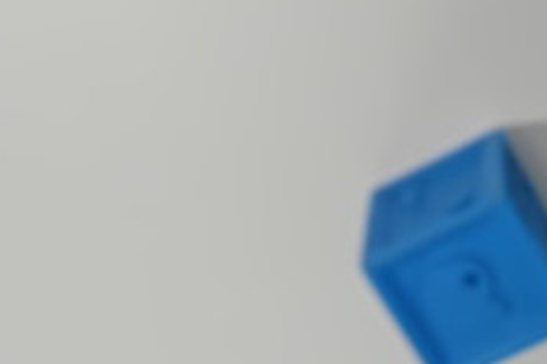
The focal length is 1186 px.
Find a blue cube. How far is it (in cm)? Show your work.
Position in the image: (468, 257)
Opposite edges: (421, 166), (514, 353)
Size in pixels = sqrt((514 - 421)^2 + (353 - 166)^2) = 209 px
True size: about 7.3 cm
Distance = focal length * true size / size in pixels = 1186 * 7.3 / 209 = 41.4 cm
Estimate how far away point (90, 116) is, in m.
0.421
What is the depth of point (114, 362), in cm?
45.6
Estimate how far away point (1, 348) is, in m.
0.454
